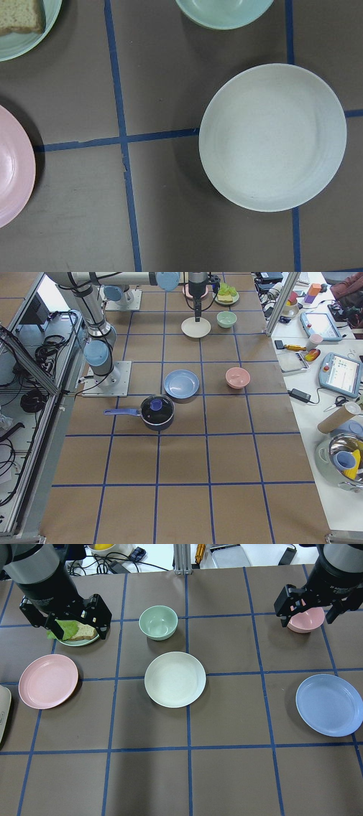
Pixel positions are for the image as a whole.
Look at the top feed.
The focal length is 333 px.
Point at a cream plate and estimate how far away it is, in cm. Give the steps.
Position in the image: (273, 137)
Opposite edges: (226, 199), (318, 77)
Apparent size = sqrt((318 - 226)^2 + (199 - 77)^2) = 153 px
Physical size: about 20.0 cm
Depth = focal length * physical size / apparent size = 333 * 20.0 / 153 = 43.5 cm
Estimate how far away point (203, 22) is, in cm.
43.8
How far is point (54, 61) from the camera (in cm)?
45.9
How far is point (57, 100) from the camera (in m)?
0.47
